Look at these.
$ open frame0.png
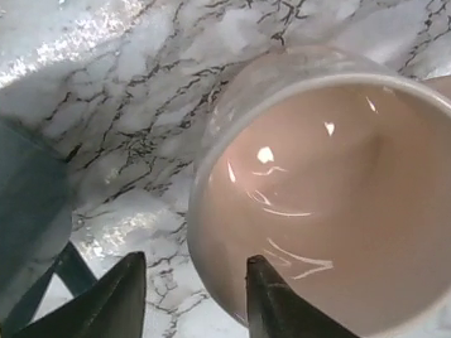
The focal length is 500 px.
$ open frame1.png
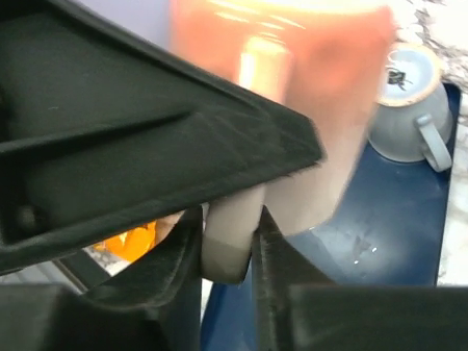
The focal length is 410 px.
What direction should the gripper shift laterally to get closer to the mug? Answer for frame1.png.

right

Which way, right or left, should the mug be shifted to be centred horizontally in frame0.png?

left

